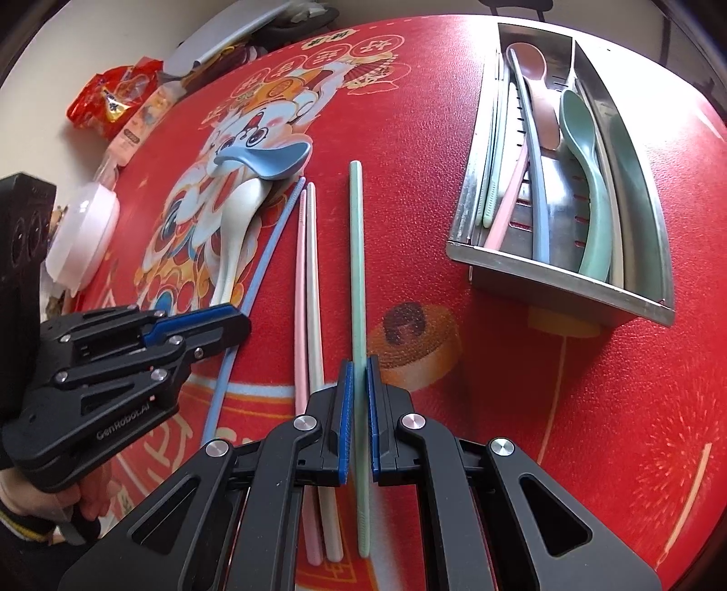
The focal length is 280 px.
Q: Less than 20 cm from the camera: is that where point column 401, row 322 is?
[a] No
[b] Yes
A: b
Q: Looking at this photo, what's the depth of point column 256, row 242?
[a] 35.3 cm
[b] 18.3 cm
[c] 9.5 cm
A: b
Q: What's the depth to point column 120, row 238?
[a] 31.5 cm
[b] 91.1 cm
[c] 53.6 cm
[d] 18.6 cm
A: a
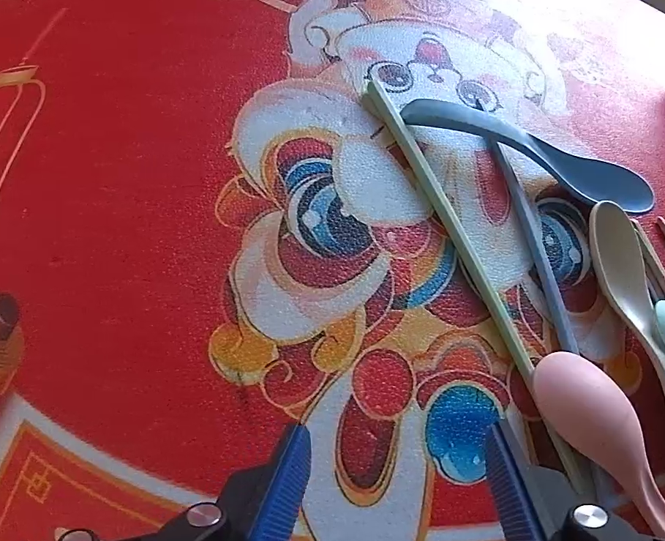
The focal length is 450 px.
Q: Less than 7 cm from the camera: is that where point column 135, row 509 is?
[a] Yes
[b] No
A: b
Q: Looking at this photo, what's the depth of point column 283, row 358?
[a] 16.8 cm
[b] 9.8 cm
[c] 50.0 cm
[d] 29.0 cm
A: a
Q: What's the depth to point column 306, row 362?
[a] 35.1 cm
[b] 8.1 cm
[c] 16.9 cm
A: c
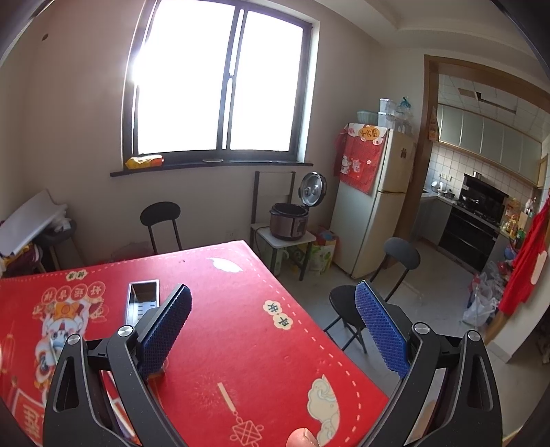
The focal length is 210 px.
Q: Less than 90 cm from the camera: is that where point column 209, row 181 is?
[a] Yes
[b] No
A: b
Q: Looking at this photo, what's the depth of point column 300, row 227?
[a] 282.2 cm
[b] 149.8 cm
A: b
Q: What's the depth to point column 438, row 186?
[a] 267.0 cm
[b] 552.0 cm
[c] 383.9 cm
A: a
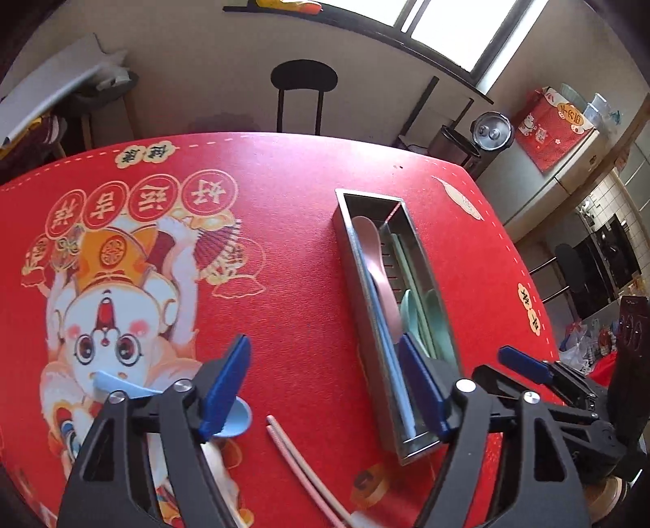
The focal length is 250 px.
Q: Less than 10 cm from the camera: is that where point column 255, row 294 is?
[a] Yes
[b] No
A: b
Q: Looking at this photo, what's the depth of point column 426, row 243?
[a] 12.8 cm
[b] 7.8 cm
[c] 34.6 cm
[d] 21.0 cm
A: c
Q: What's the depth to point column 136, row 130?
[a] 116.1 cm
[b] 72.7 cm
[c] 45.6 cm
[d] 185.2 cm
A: b
